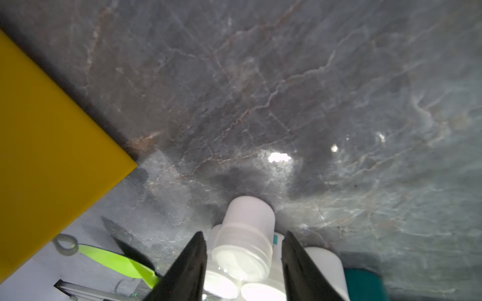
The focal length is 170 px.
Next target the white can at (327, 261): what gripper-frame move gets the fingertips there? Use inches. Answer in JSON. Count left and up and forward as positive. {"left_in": -2.2, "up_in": -1.0, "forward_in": 0.3}
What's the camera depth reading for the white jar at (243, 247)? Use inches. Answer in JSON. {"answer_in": 3.4}
